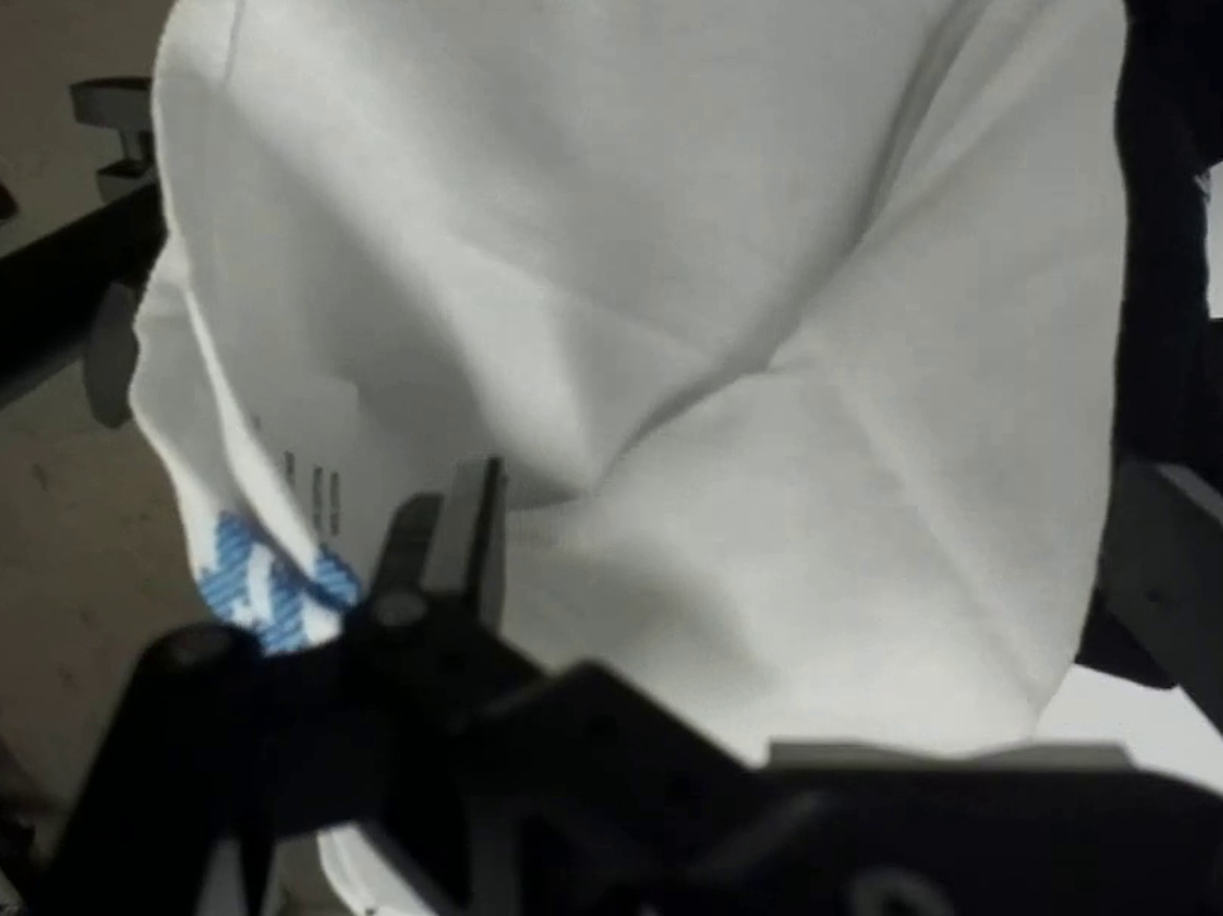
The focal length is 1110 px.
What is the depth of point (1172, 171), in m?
0.226
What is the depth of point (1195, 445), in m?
0.198
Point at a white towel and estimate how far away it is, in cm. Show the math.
Location: (634, 103)
Endpoints: (160, 260), (1115, 312)
Span in pixels = √((1115 − 160)² + (312 − 260)²) = 956 px
Physical span ≈ 16.8 cm
Depth = focal length × physical span ÷ span in pixels = 1110 × 16.8 ÷ 956 = 19.5 cm
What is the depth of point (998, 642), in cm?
18.9
